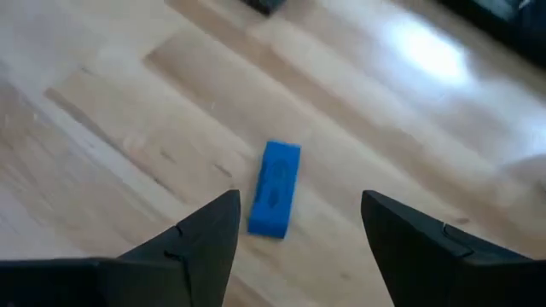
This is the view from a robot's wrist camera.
Prompt: How far in the gripper's pointing direction does the blue eraser at [275, 188] lie beyond the fingertips?
a. 3.4 cm b. 1.7 cm
Response: a. 3.4 cm

Prompt: Which way to the blue eraser at [275, 188] from the tool tip, left or right?
a. left b. right
Response: a. left

